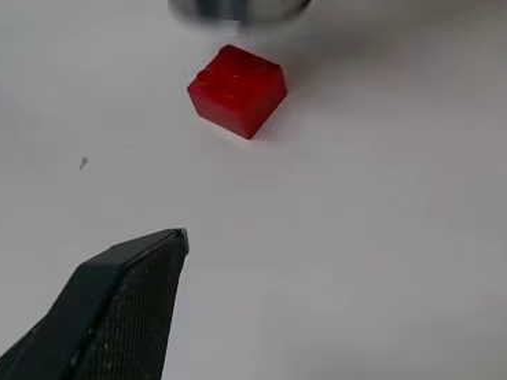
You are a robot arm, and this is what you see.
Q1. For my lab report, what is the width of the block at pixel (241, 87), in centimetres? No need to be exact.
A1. 4 cm.

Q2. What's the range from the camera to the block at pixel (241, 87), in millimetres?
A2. 240 mm.

